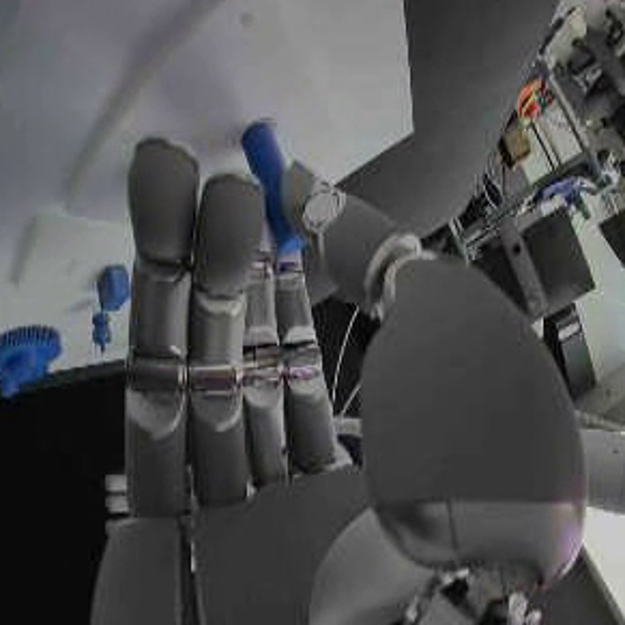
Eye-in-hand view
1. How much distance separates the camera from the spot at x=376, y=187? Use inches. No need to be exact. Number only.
11
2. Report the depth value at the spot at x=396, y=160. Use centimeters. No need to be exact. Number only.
23
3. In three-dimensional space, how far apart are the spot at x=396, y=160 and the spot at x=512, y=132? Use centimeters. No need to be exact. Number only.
111
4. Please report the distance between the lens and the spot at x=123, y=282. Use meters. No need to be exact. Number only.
0.15
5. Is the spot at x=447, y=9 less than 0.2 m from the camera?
Yes
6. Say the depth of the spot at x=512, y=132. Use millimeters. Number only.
910
